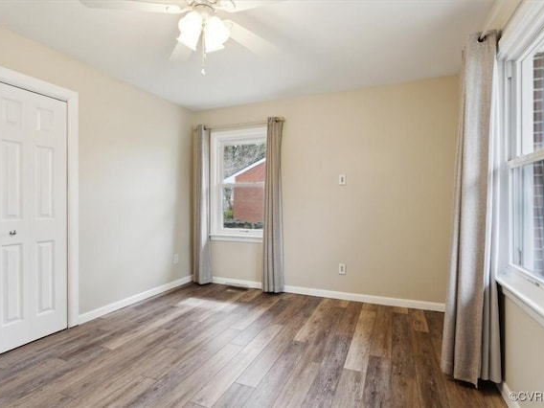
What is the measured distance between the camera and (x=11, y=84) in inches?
87.4

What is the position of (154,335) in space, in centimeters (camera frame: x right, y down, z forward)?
(-103, 115, 253)

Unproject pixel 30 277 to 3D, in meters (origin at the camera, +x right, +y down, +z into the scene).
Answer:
(-1.98, 0.60, 2.34)

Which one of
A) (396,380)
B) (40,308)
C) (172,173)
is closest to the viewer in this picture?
(396,380)

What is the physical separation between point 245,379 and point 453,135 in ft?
9.83

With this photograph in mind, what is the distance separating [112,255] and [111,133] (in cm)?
128

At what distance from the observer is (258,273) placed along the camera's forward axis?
13.0 ft

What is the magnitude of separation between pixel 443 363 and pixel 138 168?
11.0 feet

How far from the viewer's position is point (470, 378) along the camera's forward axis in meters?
1.85

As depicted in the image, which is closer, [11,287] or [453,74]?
[11,287]

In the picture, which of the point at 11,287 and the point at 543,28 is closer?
the point at 543,28

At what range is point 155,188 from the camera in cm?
361

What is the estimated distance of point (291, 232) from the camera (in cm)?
373

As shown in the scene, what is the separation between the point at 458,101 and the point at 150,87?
3297mm

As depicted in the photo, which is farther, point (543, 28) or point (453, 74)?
point (453, 74)

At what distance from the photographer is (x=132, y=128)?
326cm

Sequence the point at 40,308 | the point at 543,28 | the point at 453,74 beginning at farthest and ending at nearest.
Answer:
the point at 453,74, the point at 40,308, the point at 543,28

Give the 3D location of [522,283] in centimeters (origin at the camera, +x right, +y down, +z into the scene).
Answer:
(140, 45, 169)

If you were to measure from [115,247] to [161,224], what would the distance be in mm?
699

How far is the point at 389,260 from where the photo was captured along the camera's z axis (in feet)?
10.9

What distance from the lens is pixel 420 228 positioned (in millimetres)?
3214

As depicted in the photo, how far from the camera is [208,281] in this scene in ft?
13.5

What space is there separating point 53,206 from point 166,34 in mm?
1742
